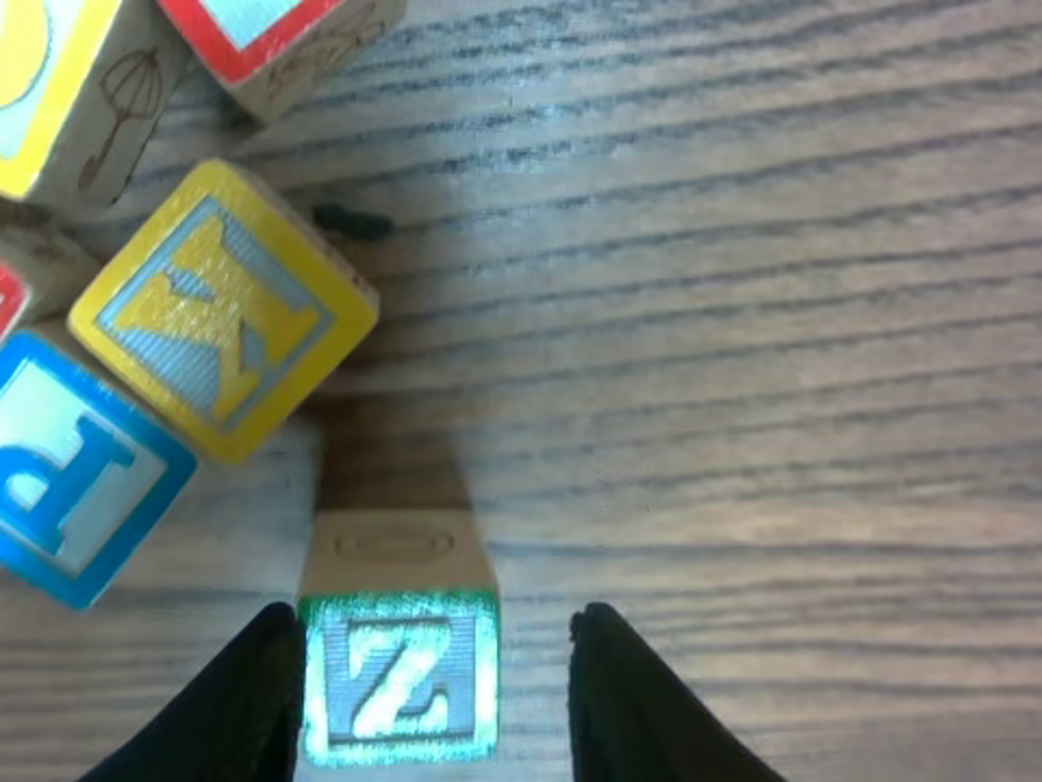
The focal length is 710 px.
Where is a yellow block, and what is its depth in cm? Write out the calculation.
Position in the image: (224, 311)
Opposite edges: (139, 233), (312, 392)
Apparent size = sqrt((312 - 139)^2 + (392 - 233)^2) = 235 px
Physical size ≈ 3.0 cm
Distance = focal length * physical size / apparent size = 710 * 3.0 / 235 = 9.1 cm
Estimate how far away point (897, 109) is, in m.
0.125
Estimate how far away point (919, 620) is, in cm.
14.9
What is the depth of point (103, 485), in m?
0.098
